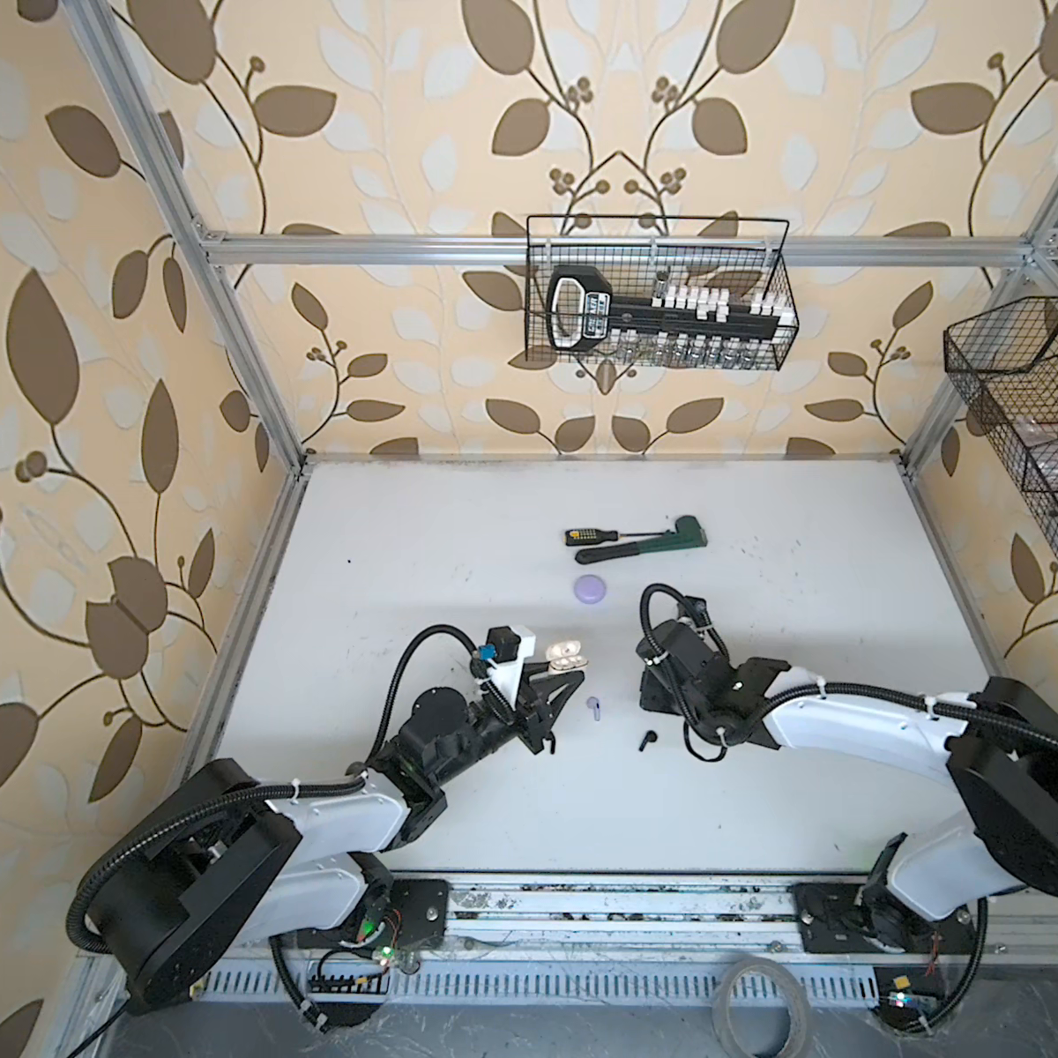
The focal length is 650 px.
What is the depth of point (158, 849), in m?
0.45
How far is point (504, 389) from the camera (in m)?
1.14
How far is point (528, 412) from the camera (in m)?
1.18
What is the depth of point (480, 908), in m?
0.76
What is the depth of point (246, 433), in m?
1.12
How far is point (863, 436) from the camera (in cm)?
121.4
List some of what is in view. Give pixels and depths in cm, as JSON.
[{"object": "green handled tool", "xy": [601, 545], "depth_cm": 109.1}, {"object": "purple round earbud case", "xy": [590, 588], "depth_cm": 104.0}]
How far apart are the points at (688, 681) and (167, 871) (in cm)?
46.7
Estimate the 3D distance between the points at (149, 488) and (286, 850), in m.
0.61
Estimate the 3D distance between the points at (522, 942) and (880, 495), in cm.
94.8
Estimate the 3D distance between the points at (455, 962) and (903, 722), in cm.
55.5
